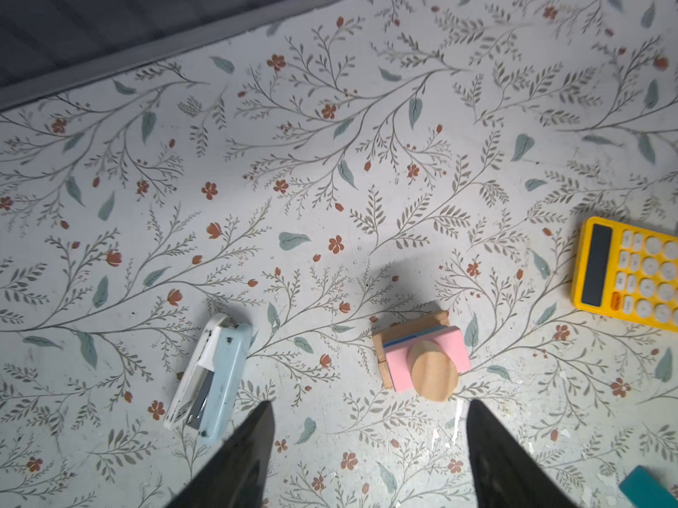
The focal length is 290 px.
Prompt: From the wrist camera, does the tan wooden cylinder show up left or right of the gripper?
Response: right

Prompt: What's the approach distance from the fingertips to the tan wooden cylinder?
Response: 0.072 m

